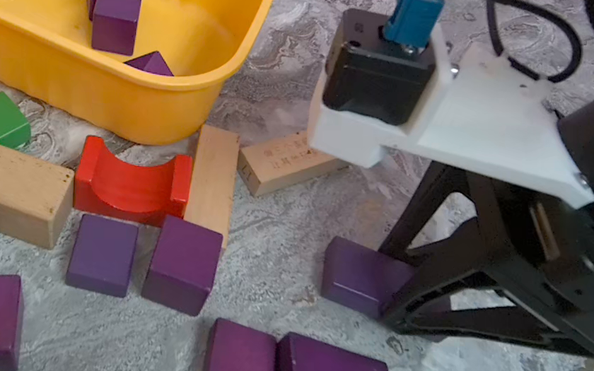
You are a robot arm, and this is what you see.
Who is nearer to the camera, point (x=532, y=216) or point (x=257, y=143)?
Point (x=532, y=216).
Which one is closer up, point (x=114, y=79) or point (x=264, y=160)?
Point (x=114, y=79).
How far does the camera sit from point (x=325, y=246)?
Roughly 28.9 centimeters.
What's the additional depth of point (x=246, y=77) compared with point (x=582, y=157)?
Roughly 13.7 centimeters.
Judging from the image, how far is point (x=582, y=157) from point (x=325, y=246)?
Roughly 12.5 centimeters.
